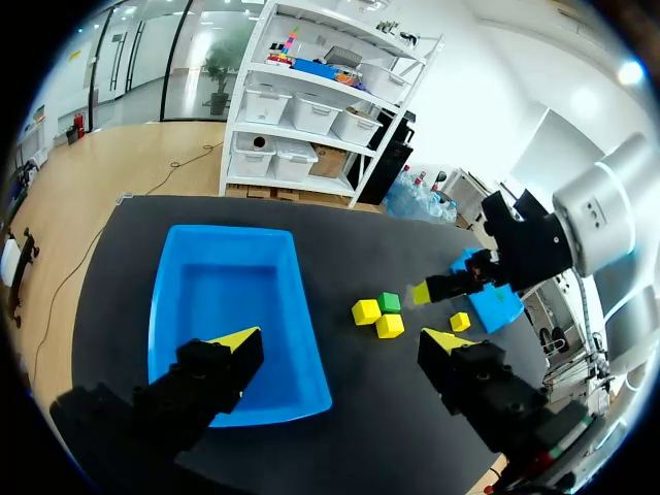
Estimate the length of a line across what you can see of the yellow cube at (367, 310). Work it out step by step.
Real span: about 4.1 cm
Opposite edges: (352, 315), (379, 308)
Span in the image = sqrt((379 - 352)^2 + (315 - 308)^2) = 28 px
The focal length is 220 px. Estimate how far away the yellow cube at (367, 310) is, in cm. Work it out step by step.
Distance = focal length * real span / span in the image = 220 * 4.1 / 28 = 32.2 cm
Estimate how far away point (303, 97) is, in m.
1.14
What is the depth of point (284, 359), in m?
0.24
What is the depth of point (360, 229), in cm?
48.9
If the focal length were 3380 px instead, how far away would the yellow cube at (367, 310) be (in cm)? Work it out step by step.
Distance = focal length * real span / span in the image = 3380 * 4.1 / 28 = 494.9 cm
